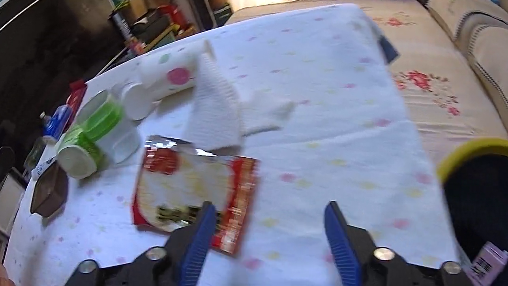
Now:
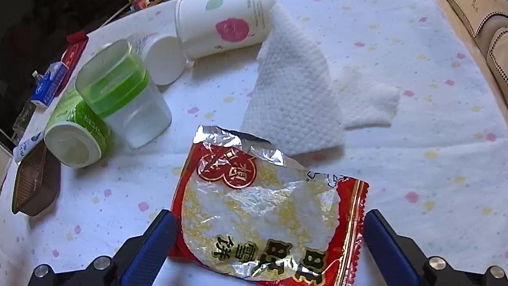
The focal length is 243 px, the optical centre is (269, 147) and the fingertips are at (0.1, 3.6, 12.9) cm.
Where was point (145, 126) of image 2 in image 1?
[124, 148]
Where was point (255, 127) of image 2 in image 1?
[184, 137]
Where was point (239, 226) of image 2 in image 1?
[170, 198]
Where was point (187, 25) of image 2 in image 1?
[148, 76]
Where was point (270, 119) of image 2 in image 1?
[192, 131]
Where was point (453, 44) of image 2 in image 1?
[360, 52]
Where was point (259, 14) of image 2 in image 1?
[195, 62]
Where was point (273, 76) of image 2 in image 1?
[199, 104]
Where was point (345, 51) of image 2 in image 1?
[262, 78]
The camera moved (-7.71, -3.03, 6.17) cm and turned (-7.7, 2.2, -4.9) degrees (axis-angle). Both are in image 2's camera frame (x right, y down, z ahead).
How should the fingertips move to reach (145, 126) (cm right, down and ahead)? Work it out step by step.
In image 1: (124, 148)
Lens distortion: too large to triangulate
Depth ≈ 16.5 cm
Right of the camera ≈ -9.3 cm
Down from the camera ≈ -1.6 cm
Offset = (right, down, depth) − fingertips = (-9.3, -1.6, 16.5) − (0.1, 3.6, 12.9) = (-9.4, -5.2, 3.6) cm
Between the fingers? no
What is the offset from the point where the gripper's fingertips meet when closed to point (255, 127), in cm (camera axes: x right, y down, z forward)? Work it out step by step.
In image 1: (184, 137)
Lens distortion: small
With the camera's turn undone = (184, 137) rotated by (7.7, -2.2, 4.9) degrees = (174, 96)
Disparity in x = 174 − 255 = -81 px
Pixels from centre = 174 − 269 = -95 px
Depth = (focal length × move right − pixels from centre × move ahead) ÷ disparity = (243 × (-7.71) − (-95) × 6.17) ÷ (-81) = (-1873.53 − (-586.15)) ÷ (-81) = -1287.38 ÷ (-81) = 15.9 cm
Right of the camera = (x − centre x) × depth ÷ focal length = (255 − 269) × 15.9 ÷ 243 = -0.9 cm
Down from the camera = (y − centre y) × depth ÷ focal length = (127 − 147) × 15.9 ÷ 243 = -1.3 cm
Offset = (right, down, depth) − fingertips = (-0.9, -1.3, 15.9) − (0.1, 3.6, 12.9) = (-1.0, -4.9, 3.0) cm
Between the fingers? no
